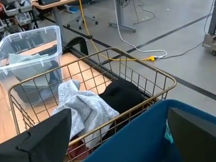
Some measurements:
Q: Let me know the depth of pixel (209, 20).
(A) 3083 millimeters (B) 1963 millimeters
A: A
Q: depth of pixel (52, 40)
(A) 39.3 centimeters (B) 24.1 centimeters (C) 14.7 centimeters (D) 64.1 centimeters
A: D
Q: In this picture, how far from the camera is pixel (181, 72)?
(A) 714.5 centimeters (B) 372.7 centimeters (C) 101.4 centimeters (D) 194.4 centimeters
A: D
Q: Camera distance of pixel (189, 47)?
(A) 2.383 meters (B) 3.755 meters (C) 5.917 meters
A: A
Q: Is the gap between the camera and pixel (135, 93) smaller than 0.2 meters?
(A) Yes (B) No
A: B
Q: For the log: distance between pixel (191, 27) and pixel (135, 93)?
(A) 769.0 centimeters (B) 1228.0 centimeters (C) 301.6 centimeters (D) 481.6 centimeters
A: C
